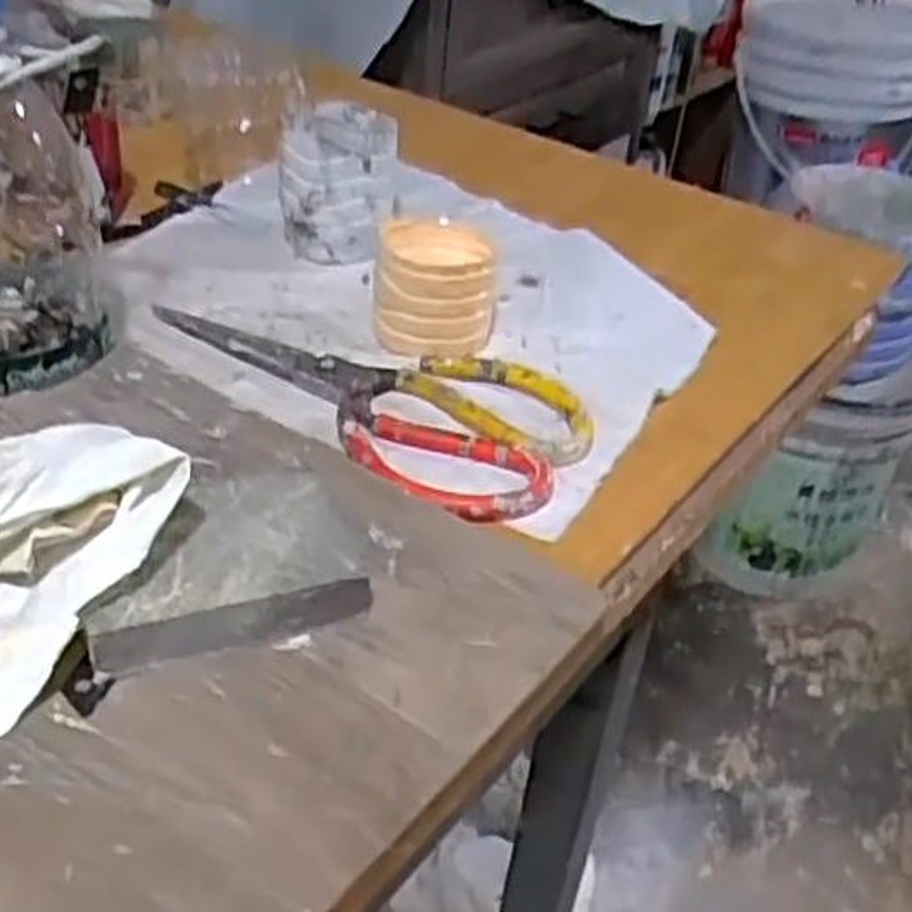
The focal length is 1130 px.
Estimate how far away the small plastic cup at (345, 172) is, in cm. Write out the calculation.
Edge pixels: (338, 100), (338, 265)
Physical size ≈ 9.8 cm
Size in pixels = 265 − 100 = 165 px
Distance from the camera = focal length × physical size ÷ size in pixels = 1130 × 9.8 ÷ 165 = 67.1 cm
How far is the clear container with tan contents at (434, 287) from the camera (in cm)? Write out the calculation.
Edge pixels: (431, 218), (431, 357)
Physical size ≈ 7.4 cm
Size in pixels = 357 − 218 = 139 px
Distance from the camera = focal length × physical size ÷ size in pixels = 1130 × 7.4 ÷ 139 = 60.2 cm
